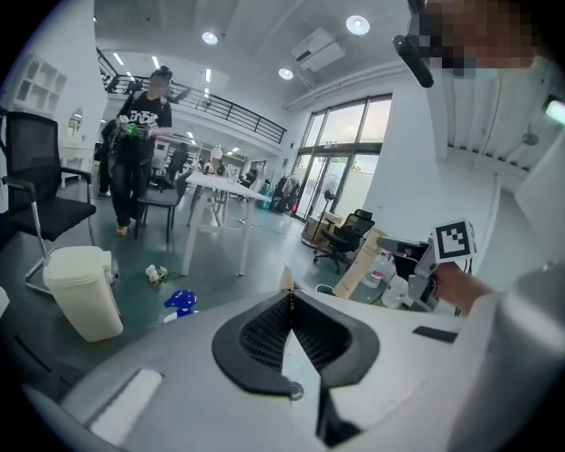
- How far does pixel x=191, y=309 lie from the point of view of this shot? Use a full sentence.
- Along the camera's viewing axis, pixel x=191, y=309 is 0.18 m out.
- Distance of pixel x=293, y=163 from the lens? Use a full sentence.
- Relative to the camera, pixel x=293, y=163 sits at a depth of 4.98 m.
- What's the range from the camera to pixel x=302, y=209? Use a full sentence.
- The estimated depth of pixel x=302, y=209 from the camera is 4.50 m.
- I'm wondering how far pixel x=265, y=123 is from pixel x=268, y=248. Use a full sentence.
- From pixel x=268, y=248 to pixel x=265, y=123 it is 5.51 m.
- What's the camera's distance to pixel x=401, y=279? Use a full sentence.
- Pixel x=401, y=279 appears at a camera distance of 1.34 m.
- Give the depth of pixel x=265, y=123 relative to the camera. Use a full sentence.
- Pixel x=265, y=123 has a depth from the camera of 4.92 m.
- Which lies at a shorter distance from the camera: pixel x=231, y=301 or pixel x=268, y=248? Use a full sentence.
- Between pixel x=231, y=301 and pixel x=268, y=248, the lens is nearest to pixel x=231, y=301.
